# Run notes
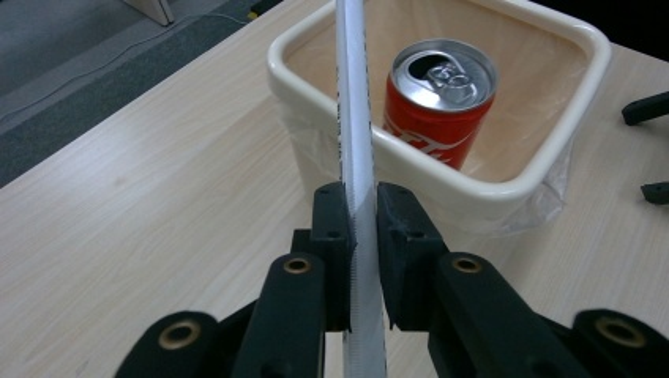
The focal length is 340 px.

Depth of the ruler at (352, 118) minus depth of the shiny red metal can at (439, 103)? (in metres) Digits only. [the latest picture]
-0.053

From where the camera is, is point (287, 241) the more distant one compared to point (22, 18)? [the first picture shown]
no

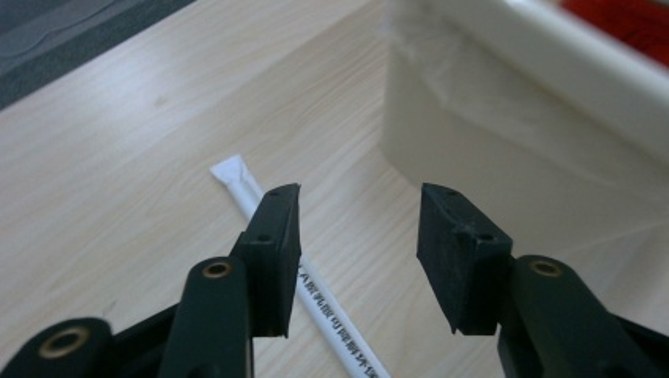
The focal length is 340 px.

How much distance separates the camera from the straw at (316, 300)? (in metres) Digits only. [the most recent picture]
0.214

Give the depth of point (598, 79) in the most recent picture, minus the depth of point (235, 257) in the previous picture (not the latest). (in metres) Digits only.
-0.192

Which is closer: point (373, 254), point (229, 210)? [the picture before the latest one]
point (373, 254)

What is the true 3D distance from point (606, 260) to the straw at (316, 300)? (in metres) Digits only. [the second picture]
0.189

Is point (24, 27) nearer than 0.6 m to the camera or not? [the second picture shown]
no

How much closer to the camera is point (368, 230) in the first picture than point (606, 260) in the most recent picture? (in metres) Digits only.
0.124

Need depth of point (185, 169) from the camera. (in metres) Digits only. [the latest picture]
0.255

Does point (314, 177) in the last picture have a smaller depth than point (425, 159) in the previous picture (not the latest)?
no

